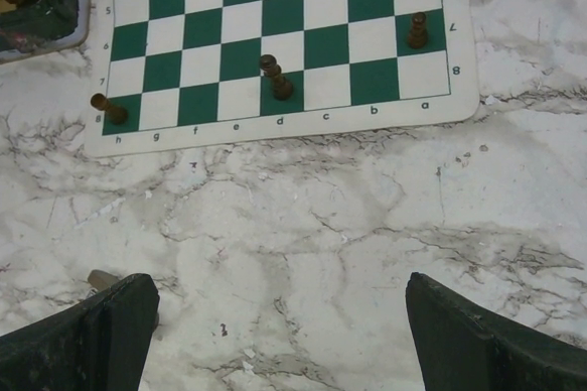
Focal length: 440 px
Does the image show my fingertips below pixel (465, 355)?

no

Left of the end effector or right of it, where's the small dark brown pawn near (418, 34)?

right

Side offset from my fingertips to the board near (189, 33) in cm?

left: 8.8cm

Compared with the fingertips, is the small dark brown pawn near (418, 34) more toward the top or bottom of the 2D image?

top

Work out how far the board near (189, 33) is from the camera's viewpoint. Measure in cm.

roughly 39.1cm

